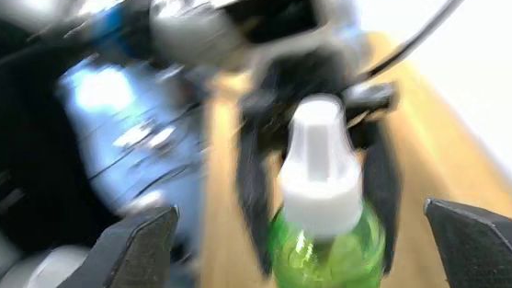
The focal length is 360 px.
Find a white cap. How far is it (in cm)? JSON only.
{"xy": [321, 184], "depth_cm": 10.7}
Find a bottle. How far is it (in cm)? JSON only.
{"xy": [326, 236], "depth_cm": 11.5}
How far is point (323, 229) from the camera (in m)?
0.114
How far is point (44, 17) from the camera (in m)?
0.256
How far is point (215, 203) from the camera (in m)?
0.380
